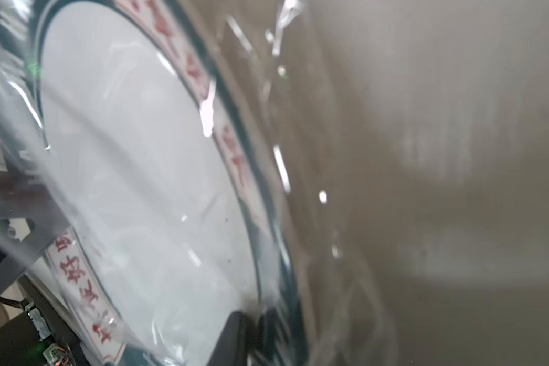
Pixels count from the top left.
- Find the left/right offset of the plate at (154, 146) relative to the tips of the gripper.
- 3.2 cm left
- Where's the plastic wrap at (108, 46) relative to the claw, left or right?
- left
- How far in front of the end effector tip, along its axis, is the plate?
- 2.2 cm
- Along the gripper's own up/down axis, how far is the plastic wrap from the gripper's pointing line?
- 6.6 cm up
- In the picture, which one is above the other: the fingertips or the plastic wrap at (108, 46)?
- the plastic wrap at (108, 46)
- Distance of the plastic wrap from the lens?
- 9.1 cm
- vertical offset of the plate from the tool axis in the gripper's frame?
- 4.2 cm up
